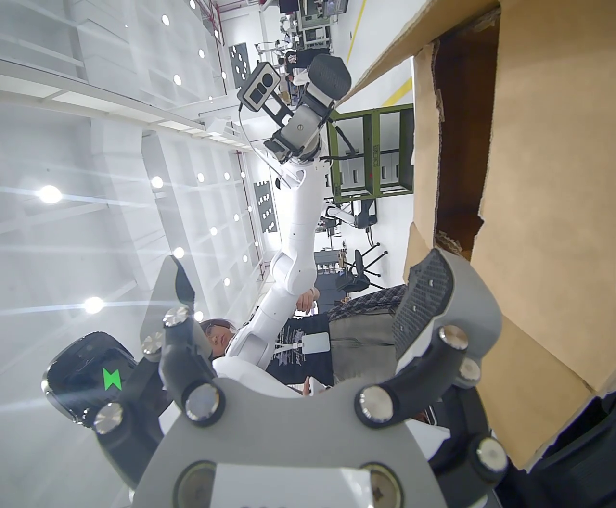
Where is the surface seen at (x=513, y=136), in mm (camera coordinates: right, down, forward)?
(151, -77, 145)

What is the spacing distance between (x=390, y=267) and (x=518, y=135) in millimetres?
3190

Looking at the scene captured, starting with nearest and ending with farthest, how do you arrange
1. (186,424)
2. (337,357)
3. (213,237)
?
(186,424), (337,357), (213,237)

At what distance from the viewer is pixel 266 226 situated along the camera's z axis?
22.922 ft

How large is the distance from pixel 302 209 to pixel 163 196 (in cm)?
513.7

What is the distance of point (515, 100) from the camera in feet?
0.451

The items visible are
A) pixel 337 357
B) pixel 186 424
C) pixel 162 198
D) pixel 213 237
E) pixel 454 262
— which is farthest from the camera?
pixel 213 237

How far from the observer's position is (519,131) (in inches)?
5.48

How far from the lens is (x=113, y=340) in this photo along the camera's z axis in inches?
20.21

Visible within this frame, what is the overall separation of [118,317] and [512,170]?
16.270 feet

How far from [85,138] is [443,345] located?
16.758 feet

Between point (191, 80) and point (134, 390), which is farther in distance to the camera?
point (191, 80)

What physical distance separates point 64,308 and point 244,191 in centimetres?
498.9

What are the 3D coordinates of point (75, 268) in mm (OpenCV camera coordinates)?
(-3229, 311, 3236)

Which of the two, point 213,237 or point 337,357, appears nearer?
point 337,357

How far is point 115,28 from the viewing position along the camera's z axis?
10.848 feet

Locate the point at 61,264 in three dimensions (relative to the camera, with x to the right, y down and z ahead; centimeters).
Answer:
(-327.8, 24.2, 306.2)

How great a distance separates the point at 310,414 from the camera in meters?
0.056

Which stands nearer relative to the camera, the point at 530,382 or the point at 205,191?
the point at 530,382

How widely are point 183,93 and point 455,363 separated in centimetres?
629.2

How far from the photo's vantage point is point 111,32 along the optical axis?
329.1cm

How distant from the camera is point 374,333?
2.882ft

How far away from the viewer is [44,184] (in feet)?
9.619
